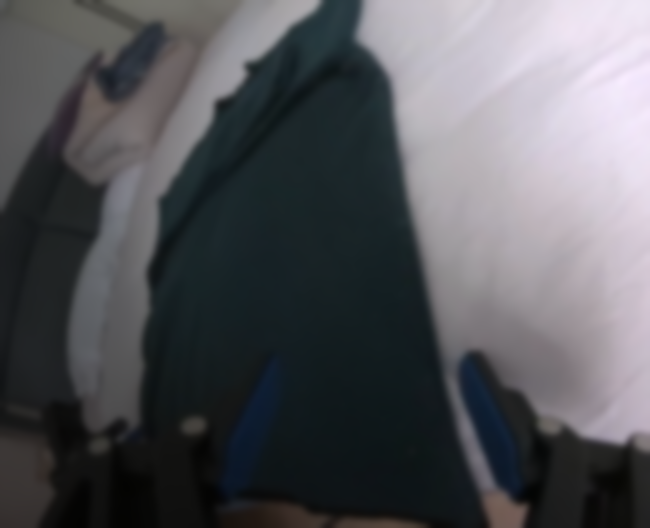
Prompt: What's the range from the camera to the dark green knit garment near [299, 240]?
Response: 235 millimetres.

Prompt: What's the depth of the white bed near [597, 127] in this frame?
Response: 99 millimetres.

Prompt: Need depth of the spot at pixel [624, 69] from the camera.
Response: 89 millimetres.

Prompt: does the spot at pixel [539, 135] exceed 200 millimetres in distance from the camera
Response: No.

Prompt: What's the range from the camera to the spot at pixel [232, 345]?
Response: 270 millimetres.

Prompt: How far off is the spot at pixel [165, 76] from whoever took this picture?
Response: 1295 millimetres.

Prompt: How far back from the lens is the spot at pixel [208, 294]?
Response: 329 millimetres.

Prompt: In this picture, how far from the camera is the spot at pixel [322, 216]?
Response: 222 millimetres.

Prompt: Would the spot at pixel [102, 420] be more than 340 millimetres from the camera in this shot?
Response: Yes.

